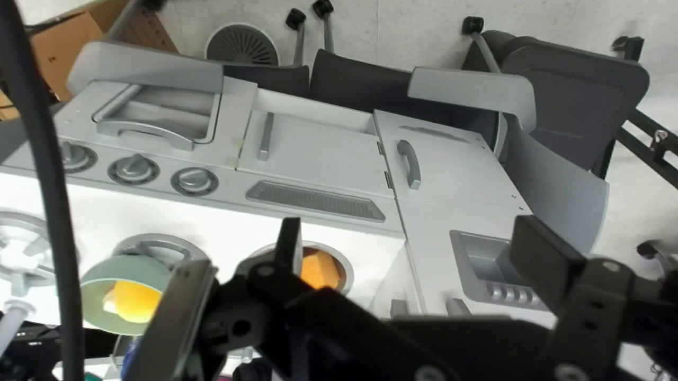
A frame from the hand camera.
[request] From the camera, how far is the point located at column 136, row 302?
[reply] Maybe 44.4 cm.
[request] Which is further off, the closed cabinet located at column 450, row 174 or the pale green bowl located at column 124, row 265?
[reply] The closed cabinet sits farther back.
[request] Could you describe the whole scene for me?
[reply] A white and grey play kitchen with knobs, handles and doors fills much of the view, and the dark jaws of a gripper reach in from the bottom. A pale green container holding something yellow-orange sits at the lower left. Behind the kitchen are black chairs with wheels on a pale floor, and some brown cardboard at the upper left.
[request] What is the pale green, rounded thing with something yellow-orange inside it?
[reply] A bowl or cup
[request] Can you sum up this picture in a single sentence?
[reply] A robot gripper hovers over a white and grey toy kitchen, with black office chairs on the floor behind it.
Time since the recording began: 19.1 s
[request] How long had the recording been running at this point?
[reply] It had been running for 19.1 seconds.
